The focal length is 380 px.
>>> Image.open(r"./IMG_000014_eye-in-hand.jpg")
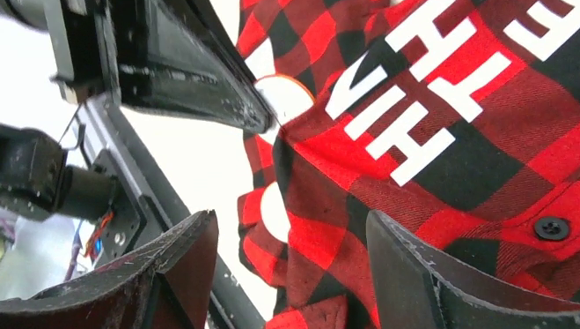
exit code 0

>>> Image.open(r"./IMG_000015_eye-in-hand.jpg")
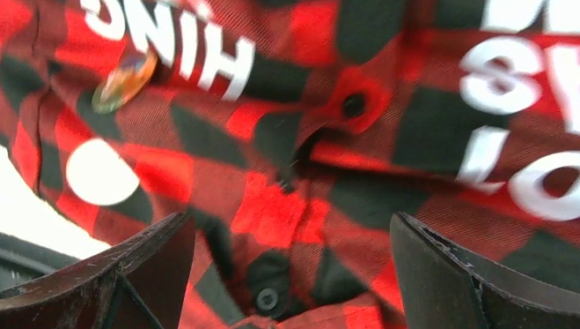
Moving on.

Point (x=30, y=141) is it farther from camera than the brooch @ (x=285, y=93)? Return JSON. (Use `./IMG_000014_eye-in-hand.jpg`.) {"result": true}
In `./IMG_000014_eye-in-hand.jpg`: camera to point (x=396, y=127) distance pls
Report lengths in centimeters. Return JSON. {"result_cm": 20.8}
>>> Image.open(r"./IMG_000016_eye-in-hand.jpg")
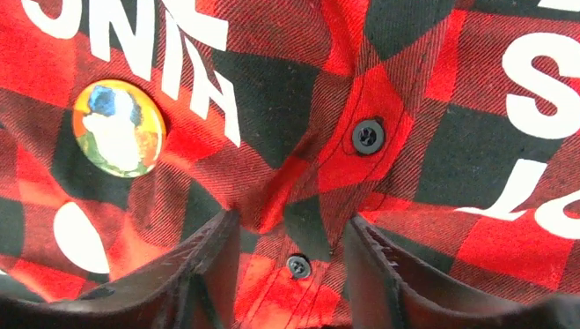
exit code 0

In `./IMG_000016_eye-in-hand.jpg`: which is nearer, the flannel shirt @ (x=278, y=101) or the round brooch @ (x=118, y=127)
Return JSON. {"result": "flannel shirt"}
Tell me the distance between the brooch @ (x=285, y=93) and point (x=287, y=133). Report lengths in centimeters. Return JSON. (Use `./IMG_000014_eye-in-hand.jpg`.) {"result_cm": 2.3}
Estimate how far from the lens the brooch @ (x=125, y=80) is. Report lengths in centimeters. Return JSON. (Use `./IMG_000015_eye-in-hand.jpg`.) {"result_cm": 20.9}
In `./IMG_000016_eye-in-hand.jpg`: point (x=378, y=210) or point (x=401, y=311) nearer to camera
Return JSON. {"result": "point (x=401, y=311)"}
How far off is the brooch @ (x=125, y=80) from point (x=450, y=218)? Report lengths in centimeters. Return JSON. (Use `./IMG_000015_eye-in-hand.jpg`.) {"result_cm": 17.9}
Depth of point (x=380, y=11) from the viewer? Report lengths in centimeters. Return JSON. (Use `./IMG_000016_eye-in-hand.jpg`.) {"result_cm": 12.6}
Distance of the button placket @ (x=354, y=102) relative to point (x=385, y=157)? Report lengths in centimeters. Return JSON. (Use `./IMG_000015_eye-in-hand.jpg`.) {"result_cm": 2.8}
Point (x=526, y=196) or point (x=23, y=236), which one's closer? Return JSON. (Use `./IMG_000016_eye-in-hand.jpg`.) {"result": "point (x=526, y=196)"}
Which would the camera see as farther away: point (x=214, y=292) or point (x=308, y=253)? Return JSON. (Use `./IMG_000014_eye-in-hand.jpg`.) {"result": "point (x=214, y=292)"}
